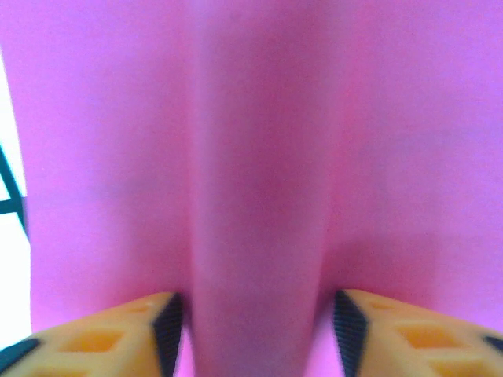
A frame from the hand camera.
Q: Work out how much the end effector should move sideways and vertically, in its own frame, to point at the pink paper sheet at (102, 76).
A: Left 3.6 cm, then up 6.4 cm.
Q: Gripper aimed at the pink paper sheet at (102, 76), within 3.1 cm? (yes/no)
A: No.
